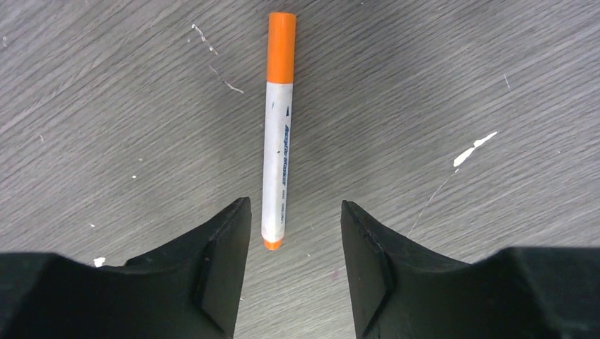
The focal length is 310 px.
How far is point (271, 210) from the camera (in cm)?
16.7
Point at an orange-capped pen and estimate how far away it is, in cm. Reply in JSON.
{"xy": [276, 162], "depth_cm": 15.8}
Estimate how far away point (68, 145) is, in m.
0.165
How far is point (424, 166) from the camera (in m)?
0.167
